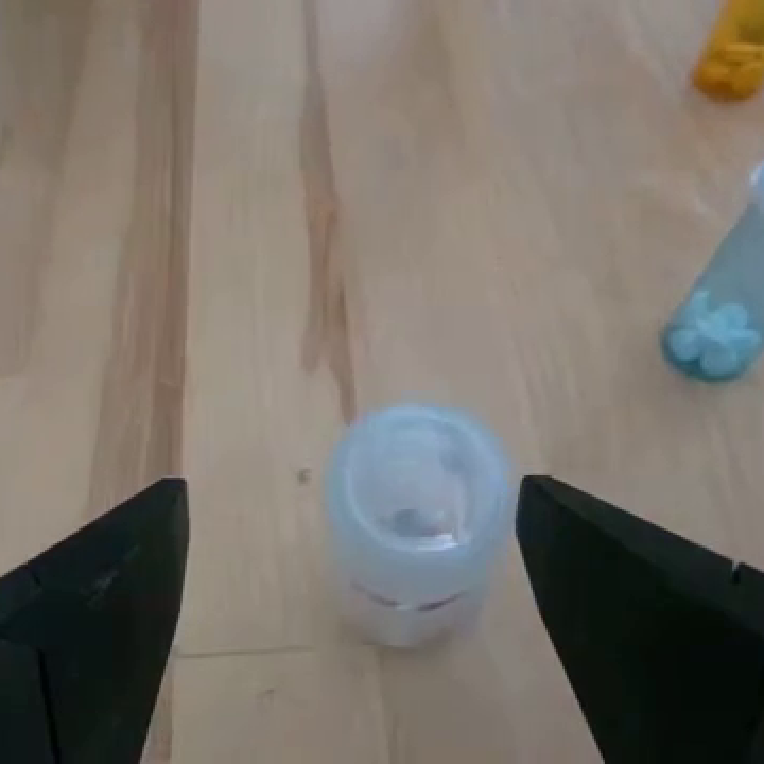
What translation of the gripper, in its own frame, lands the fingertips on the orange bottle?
right: 0.134 m, up: 0.073 m, forward: 0.152 m
